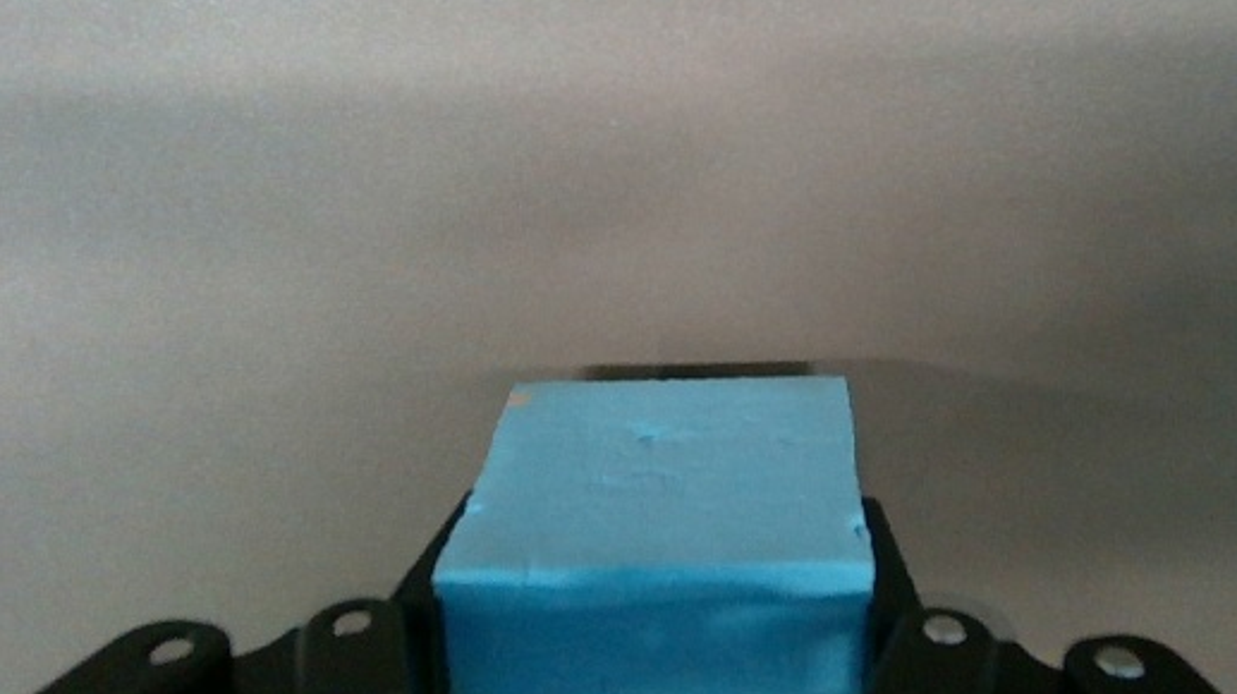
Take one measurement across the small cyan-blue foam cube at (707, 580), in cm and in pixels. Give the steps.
True size ≈ 5.9 cm
Endpoints: (434, 580), (872, 580)
Size in pixels = 872 - 434 = 438 px
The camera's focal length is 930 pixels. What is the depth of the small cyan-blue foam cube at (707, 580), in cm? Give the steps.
Depth = focal length * true size / size in pixels = 930 * 5.9 / 438 = 12.5 cm
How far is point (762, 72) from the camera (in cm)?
17.3
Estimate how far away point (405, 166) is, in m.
0.177
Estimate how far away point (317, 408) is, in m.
0.191
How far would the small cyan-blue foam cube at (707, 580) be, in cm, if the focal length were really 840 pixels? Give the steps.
Depth = focal length * true size / size in pixels = 840 * 5.9 / 438 = 11.3 cm
